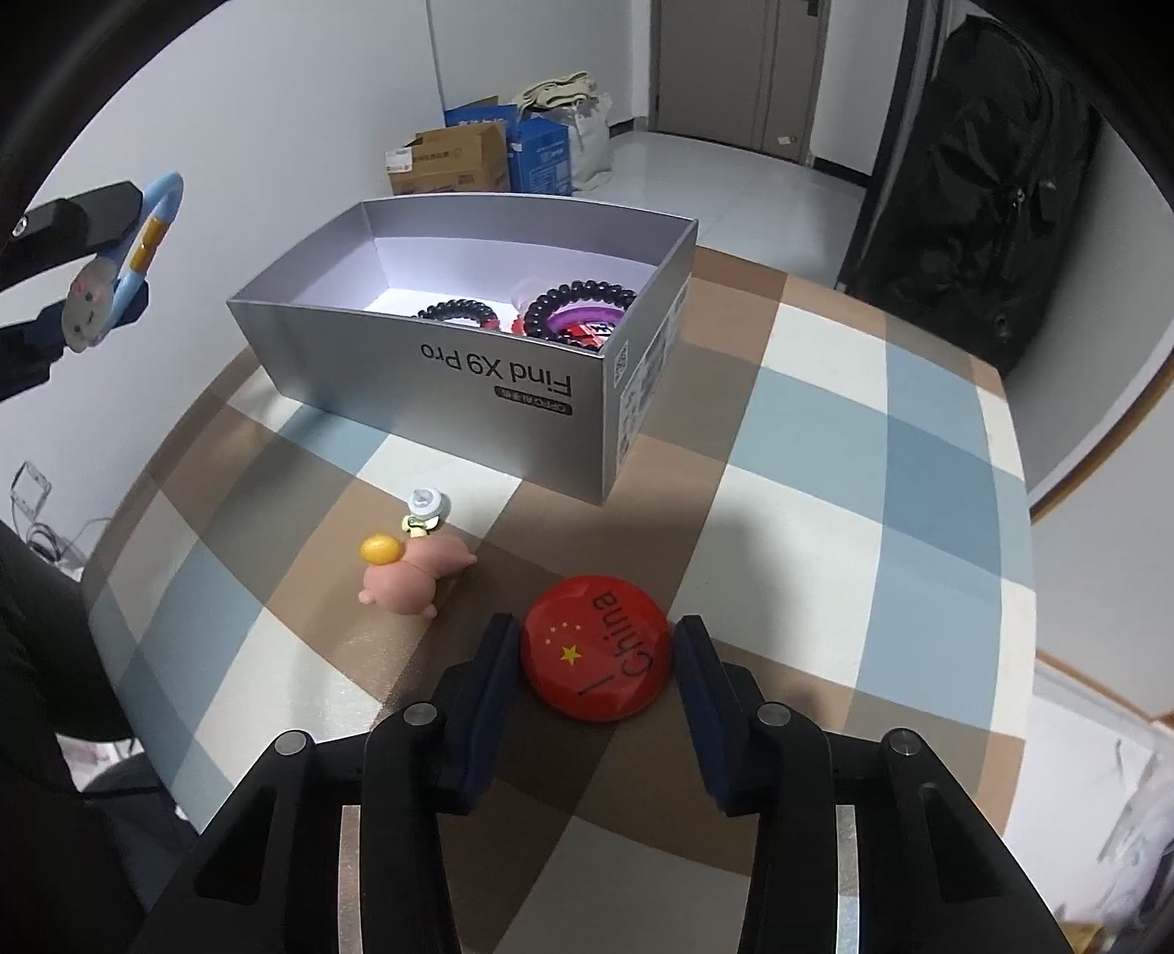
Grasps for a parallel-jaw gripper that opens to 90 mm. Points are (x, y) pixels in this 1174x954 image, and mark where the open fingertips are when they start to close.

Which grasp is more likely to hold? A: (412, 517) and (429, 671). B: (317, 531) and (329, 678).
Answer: A

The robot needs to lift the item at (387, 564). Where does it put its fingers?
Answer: [[418, 529], [437, 653]]

